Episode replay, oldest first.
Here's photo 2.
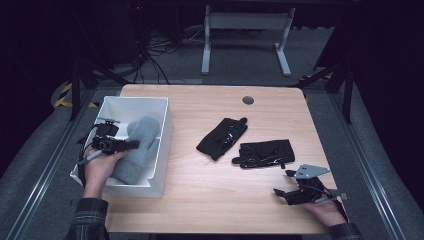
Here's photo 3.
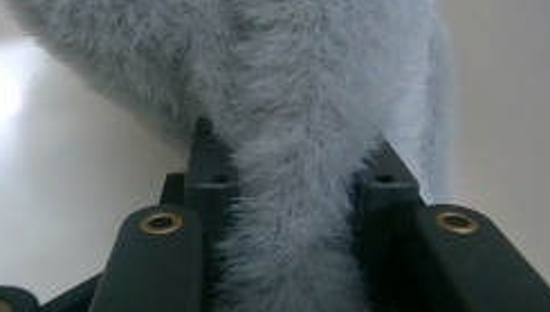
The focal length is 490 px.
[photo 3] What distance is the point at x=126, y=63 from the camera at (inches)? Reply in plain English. About 3.9 in.
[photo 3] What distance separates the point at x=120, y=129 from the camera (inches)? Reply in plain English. That's 6.6 in.
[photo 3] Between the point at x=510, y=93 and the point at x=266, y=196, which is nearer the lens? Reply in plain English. Going with the point at x=266, y=196.
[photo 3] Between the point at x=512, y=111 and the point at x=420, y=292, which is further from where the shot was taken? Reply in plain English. The point at x=512, y=111 is further.
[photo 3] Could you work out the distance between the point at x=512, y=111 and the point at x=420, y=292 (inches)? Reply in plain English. About 8.1 in.
